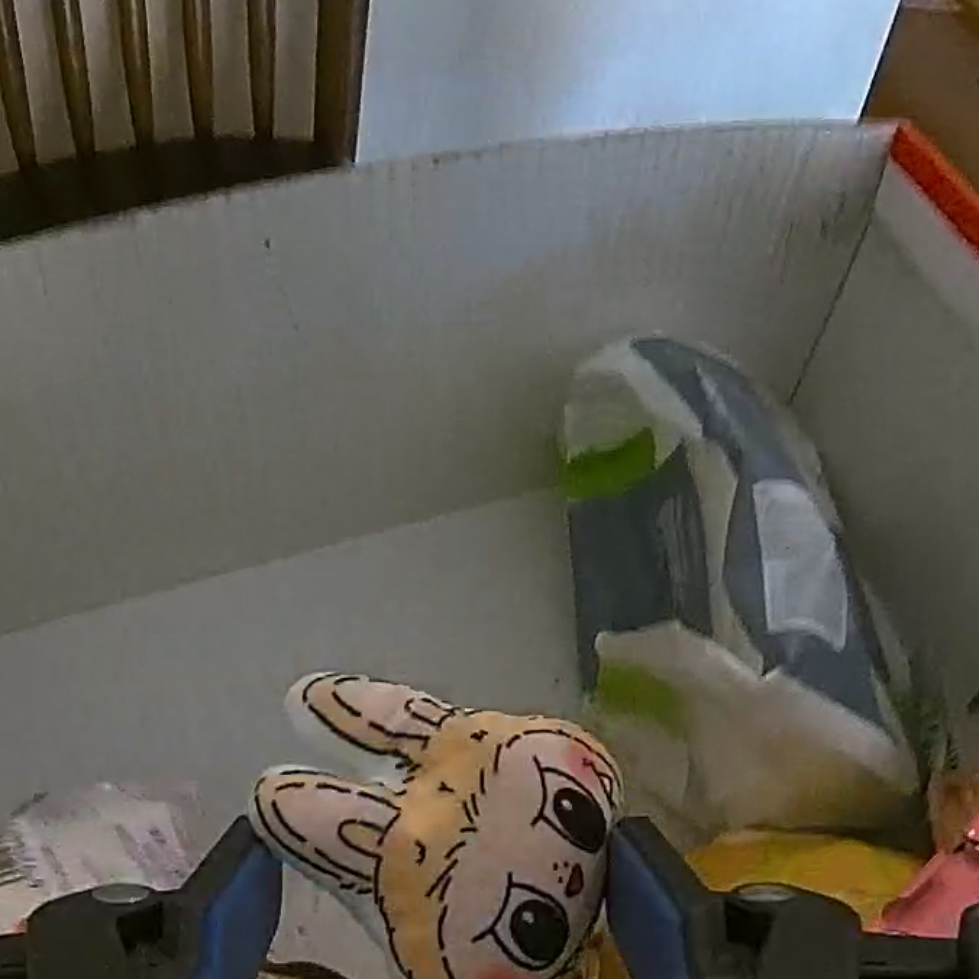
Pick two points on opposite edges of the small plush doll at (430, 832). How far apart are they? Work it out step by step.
Physical size ≈ 3.7 cm
Edges: (400, 973), (458, 709)
Apparent size = √((458 − 400)² + (973 − 709)²) = 270 px
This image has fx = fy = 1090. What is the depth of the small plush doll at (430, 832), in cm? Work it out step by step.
Distance = focal length × physical size / apparent size = 1090 × 3.7 / 270 = 14.9 cm
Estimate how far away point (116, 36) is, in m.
0.801
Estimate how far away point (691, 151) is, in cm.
20.1
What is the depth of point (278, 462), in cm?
23.1
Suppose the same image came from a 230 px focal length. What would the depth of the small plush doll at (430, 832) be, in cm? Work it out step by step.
Distance = focal length × physical size / apparent size = 230 × 3.7 / 270 = 3.2 cm
